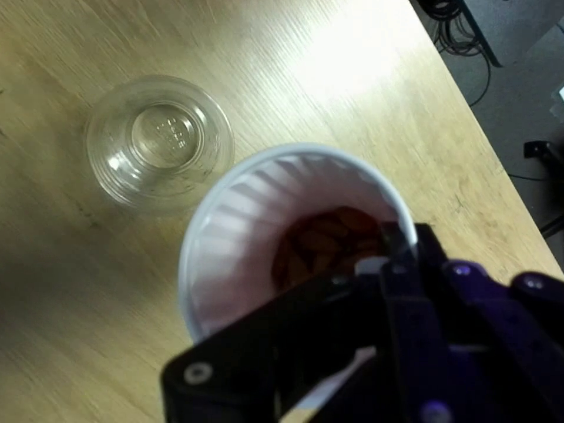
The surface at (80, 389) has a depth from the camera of 45 cm.
